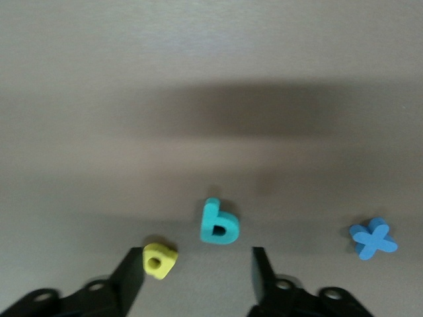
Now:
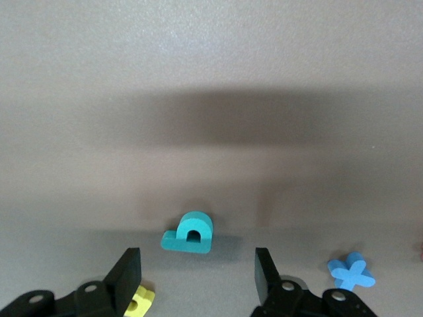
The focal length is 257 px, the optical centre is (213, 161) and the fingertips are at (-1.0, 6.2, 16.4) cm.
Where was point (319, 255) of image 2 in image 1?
[341, 220]
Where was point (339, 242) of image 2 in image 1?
[362, 207]
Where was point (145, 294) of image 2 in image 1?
[168, 253]
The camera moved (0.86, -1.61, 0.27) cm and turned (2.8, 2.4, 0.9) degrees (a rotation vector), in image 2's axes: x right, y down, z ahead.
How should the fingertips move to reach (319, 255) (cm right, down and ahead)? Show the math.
Same point in image 1: (341, 220)
Lens distortion: small
Without the rotation = (341, 220) rotated by (-2.8, -2.4, -0.9) degrees = (330, 230)
Shift in y = 230 - 255 = -25 px
Pixels from centre = 230 - 161 = 69 px
Depth = (focal length * move down - pixels from centre * move ahead) / shift = (257 * (-1.61) - 69 * 0.27) / (-25) = (-413.77 - 18.63) / (-25) = -432.4 / (-25) = 17.3 cm
Right of the camera = (x - centre x) * depth / focal length = (319 - 213) * 17.3 / 257 = 7.1 cm
Down from the camera = (y - centre y) * depth / focal length = (255 - 161) * 17.3 / 257 = 6.3 cm
Offset = (right, down, depth) - fingertips = (7.1, 6.3, 17.3) - (-1.0, 6.2, 16.4) = (8.1, 0.1, 0.9) cm
Between the fingers? no
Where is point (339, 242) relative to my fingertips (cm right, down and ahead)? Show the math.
Same point in image 1: (362, 207)
Lens distortion: small
Without the rotation = (362, 207) rotated by (-2.8, -2.4, -0.9) degrees = (350, 217)
Shift in y = 217 - 242 = -25 px
Pixels from centre = 217 - 161 = 56 px
Depth = (focal length * move down - pixels from centre * move ahead) / shift = (257 * (-1.61) - 56 * 0.27) / (-25) = (-413.77 - 15.12) / (-25) = -428.89 / (-25) = 17.2 cm
Right of the camera = (x - centre x) * depth / focal length = (339 - 213) * 17.2 / 257 = 8.4 cm
Down from the camera = (y - centre y) * depth / focal length = (242 - 161) * 17.2 / 257 = 5.4 cm
Offset = (right, down, depth) - fingertips = (8.4, 5.4, 17.2) - (-1.0, 6.2, 16.4) = (9.4, -0.8, 0.8) cm
Between the fingers? no
